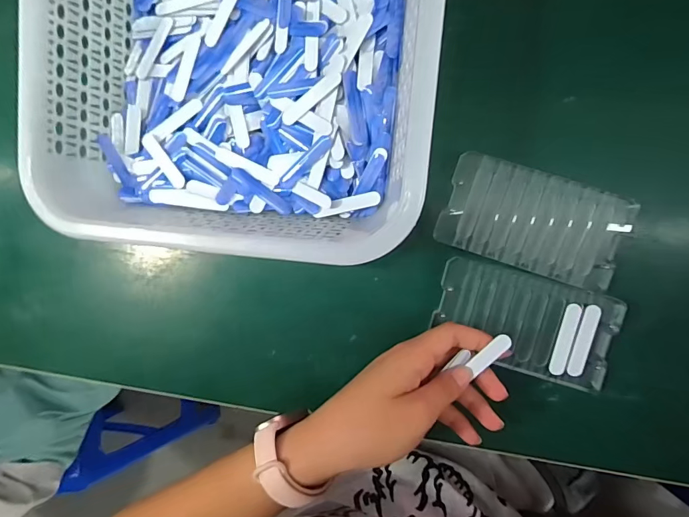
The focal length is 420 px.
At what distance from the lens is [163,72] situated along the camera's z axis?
0.327 metres

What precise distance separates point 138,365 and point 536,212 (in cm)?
34.6

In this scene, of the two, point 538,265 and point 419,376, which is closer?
point 419,376

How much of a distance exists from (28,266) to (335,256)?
1.009 ft

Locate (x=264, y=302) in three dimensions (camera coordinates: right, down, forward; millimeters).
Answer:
(-65, 37, 348)

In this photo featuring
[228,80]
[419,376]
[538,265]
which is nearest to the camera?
[419,376]

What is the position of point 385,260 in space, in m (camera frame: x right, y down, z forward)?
(0.032, 0.002, 0.319)

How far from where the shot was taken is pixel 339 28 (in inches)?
11.41

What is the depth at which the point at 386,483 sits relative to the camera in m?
0.340

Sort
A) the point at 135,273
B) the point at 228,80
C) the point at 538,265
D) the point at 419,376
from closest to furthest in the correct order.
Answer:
the point at 419,376, the point at 538,265, the point at 228,80, the point at 135,273

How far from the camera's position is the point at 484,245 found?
296 mm

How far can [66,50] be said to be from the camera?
29.4 centimetres

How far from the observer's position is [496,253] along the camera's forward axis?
11.58 inches

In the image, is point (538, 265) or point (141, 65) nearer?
point (538, 265)

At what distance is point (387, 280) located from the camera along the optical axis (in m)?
0.320

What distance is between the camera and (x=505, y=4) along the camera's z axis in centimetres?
29.1

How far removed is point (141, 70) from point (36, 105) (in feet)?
0.258

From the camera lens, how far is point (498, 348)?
0.271 meters

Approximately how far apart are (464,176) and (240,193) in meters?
0.165

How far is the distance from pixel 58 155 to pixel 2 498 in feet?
1.898

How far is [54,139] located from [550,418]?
1.317ft

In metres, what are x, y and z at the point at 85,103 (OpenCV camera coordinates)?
(-0.187, -0.112, 0.310)

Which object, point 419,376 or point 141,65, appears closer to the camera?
point 419,376
